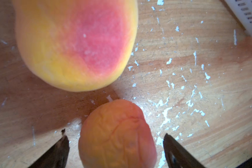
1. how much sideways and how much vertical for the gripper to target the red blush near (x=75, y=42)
16 mm to the left / 84 mm up
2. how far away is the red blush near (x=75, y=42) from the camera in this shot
approximately 42 mm
